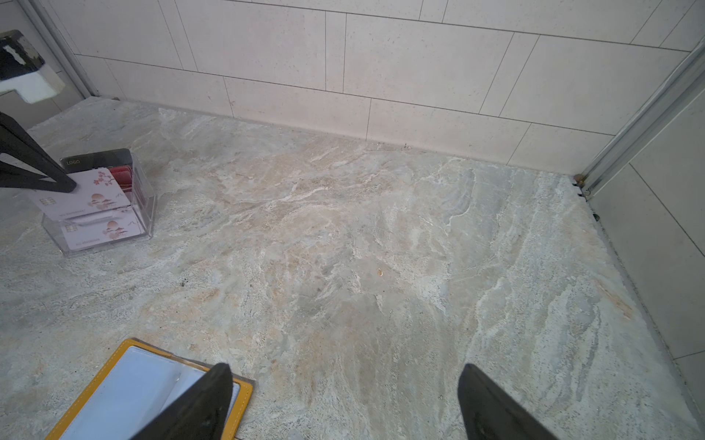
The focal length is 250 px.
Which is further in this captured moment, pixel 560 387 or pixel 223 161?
pixel 223 161

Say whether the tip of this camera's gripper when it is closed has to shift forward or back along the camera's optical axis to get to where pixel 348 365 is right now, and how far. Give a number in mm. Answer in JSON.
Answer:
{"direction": "forward", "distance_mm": 182}

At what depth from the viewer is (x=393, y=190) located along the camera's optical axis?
0.452 metres

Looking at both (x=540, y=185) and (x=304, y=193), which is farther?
(x=540, y=185)

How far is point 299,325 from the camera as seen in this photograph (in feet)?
0.986

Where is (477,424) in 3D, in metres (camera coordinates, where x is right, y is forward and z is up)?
(0.044, 0.079, -0.056)

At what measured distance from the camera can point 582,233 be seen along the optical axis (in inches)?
16.04

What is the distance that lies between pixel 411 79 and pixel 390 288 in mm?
380

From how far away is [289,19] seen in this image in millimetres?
451

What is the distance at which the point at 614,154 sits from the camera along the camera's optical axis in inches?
18.01

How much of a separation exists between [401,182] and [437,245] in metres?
0.142

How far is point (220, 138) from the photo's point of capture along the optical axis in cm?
52.9

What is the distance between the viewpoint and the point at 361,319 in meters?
0.308

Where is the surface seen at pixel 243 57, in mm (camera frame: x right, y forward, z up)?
(-200, 513, 350)

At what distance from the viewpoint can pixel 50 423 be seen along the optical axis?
23.5 cm

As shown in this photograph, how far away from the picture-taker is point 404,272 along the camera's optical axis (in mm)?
349

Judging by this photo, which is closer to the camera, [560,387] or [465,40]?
[560,387]

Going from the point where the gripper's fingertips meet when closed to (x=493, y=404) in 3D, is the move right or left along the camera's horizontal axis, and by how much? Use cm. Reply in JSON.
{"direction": "right", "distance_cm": 4.5}

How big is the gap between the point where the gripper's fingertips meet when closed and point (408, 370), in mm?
216

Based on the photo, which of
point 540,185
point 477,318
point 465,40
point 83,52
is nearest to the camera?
point 477,318

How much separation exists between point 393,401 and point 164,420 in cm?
24.6

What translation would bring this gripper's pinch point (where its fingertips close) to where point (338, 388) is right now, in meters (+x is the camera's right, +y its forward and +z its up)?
(0.000, 0.168, -0.100)

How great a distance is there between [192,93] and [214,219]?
0.393m

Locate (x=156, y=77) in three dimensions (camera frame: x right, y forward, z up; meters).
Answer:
(-0.438, 0.590, 0.356)

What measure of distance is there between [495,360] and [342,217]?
10.58 inches

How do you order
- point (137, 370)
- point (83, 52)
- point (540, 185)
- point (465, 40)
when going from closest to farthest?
point (137, 370), point (465, 40), point (540, 185), point (83, 52)

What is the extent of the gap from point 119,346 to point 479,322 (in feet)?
1.396
